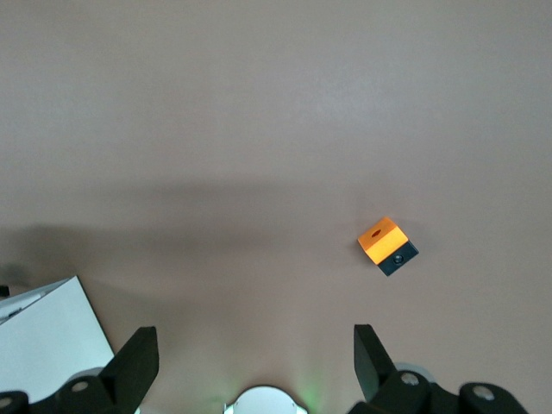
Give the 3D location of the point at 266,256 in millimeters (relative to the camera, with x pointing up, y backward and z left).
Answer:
(-98, -678, 24)

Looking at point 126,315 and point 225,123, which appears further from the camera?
point 126,315

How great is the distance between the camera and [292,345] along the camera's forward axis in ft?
2.367

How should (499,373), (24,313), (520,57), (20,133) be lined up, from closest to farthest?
(24,313) → (520,57) → (20,133) → (499,373)

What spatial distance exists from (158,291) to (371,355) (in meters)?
0.662

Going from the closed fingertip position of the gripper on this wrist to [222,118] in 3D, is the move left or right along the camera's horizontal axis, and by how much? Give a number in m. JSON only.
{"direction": "left", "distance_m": 0.093}

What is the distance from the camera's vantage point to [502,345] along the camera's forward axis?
0.701m

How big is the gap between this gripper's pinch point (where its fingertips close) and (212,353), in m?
0.640

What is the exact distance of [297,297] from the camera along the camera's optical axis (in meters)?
0.695

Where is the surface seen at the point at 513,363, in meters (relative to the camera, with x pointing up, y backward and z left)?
(-0.333, -0.709, -0.506)

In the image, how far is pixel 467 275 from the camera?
2.197 feet

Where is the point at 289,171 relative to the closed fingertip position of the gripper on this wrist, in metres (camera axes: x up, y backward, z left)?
(0.131, -0.474, -0.033)

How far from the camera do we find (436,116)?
605 mm

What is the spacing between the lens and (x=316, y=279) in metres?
0.685

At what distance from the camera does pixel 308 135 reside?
2.041 feet

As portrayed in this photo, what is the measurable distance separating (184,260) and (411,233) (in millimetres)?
462

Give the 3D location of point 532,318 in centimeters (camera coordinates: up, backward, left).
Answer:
(-22.9, -68.5, -52.7)

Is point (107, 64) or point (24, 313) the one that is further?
point (107, 64)

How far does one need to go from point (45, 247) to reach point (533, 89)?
39.06 inches

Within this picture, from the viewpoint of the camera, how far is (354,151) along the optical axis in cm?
62.5

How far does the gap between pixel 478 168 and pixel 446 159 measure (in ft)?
0.209

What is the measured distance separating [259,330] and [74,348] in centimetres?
35.7

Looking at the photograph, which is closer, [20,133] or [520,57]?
[520,57]

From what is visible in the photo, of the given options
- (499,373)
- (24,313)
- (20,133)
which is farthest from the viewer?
(499,373)

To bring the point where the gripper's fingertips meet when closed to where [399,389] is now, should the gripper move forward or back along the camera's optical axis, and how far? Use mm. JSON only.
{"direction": "back", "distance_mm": 65}

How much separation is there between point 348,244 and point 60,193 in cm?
58.7

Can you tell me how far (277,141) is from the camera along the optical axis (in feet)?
2.057
